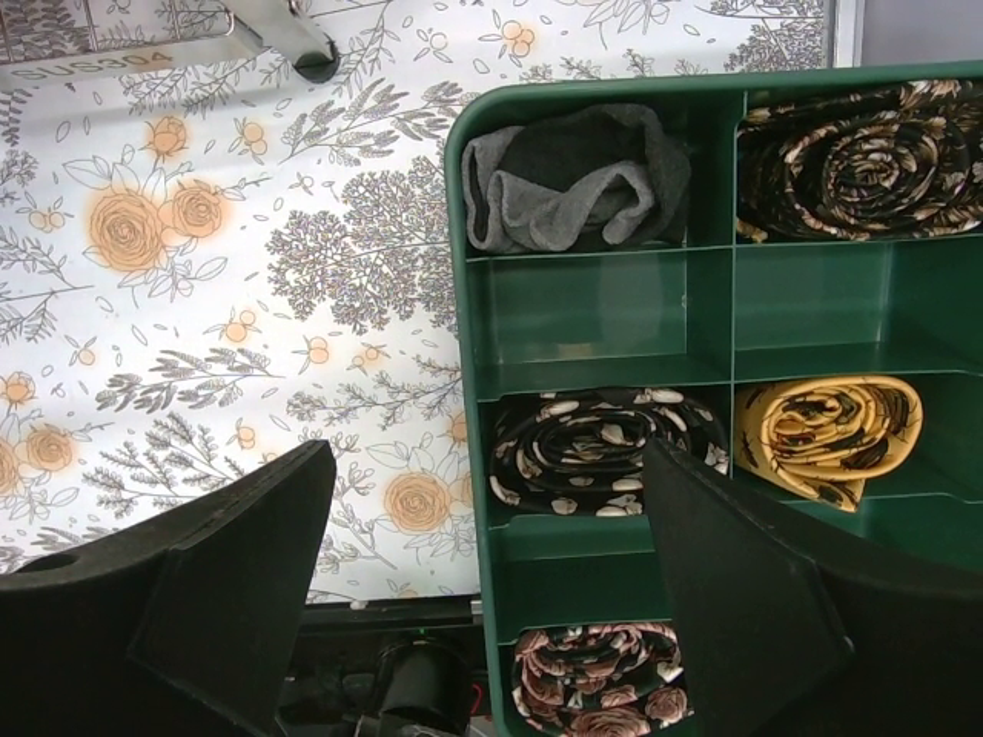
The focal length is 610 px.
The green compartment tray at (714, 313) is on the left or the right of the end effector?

right

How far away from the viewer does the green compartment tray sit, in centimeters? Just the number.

28.3

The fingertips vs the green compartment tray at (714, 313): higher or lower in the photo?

lower

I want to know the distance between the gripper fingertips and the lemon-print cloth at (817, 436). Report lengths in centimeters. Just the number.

22.0

